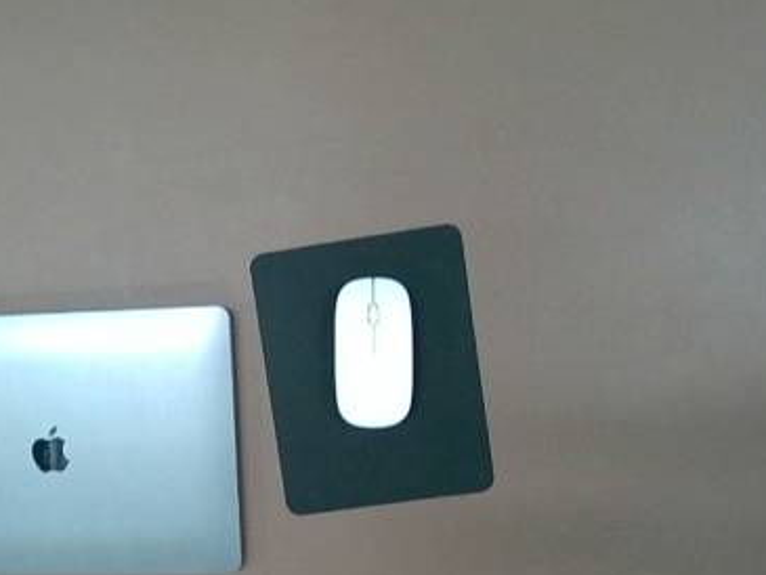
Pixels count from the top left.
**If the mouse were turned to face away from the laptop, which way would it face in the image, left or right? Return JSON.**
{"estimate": "right"}

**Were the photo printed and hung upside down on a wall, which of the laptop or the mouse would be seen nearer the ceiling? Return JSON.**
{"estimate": "the laptop"}

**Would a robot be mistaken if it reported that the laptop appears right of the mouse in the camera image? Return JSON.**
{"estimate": "yes"}

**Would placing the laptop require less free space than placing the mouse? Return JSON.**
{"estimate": "no"}

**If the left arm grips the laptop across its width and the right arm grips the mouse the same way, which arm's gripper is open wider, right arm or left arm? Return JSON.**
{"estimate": "left arm"}

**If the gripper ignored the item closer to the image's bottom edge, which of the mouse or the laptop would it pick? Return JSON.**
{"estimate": "the mouse"}

